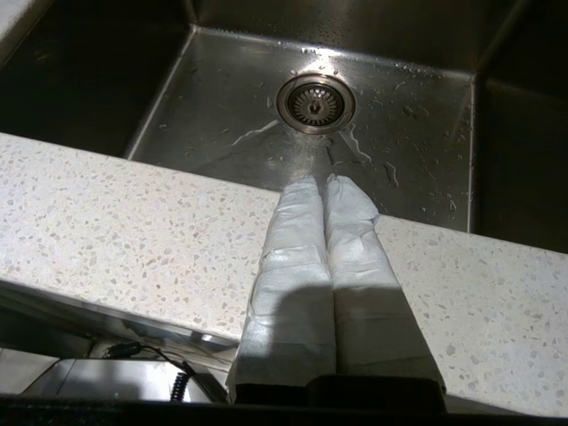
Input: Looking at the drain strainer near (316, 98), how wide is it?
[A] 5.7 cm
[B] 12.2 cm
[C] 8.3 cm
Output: B
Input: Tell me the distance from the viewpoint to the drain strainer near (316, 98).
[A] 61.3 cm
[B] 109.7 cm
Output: A
